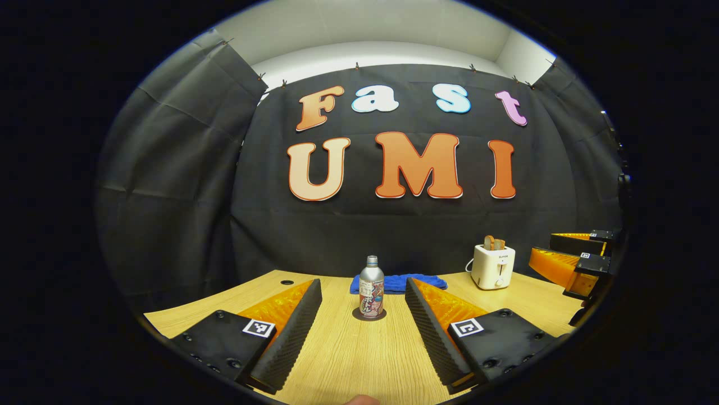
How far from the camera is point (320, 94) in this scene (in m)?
0.850

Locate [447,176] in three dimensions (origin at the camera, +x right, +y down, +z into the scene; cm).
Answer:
(35.5, -13.6, 65.3)

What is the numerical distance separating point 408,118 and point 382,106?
15.3cm

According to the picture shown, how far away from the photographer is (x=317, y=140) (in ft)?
2.558

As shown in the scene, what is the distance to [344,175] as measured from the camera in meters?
0.716

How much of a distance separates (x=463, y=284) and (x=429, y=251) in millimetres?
213

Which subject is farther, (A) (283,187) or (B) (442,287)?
(A) (283,187)

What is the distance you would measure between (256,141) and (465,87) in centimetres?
125.6

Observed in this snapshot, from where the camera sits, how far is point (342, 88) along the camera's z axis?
826mm

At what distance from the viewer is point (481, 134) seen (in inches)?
25.31

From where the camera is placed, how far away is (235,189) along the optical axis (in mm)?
747

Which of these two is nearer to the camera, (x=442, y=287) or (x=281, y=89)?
(x=442, y=287)

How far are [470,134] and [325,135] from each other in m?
0.683

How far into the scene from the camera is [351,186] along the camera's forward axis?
0.705 meters

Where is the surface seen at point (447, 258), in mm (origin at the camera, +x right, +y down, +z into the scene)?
(379, 253, 671)

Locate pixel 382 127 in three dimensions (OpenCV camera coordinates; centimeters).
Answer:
(10.2, -39.6, 72.2)

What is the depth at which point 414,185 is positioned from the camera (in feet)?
2.190

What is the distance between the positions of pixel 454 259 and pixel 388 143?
628 mm

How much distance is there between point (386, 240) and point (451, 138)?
0.575 meters

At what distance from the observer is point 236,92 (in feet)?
2.228

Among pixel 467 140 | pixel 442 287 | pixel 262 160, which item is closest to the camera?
pixel 442 287

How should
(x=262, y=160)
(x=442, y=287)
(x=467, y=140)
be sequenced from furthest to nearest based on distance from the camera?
(x=262, y=160) → (x=467, y=140) → (x=442, y=287)

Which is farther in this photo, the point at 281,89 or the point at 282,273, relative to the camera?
the point at 281,89
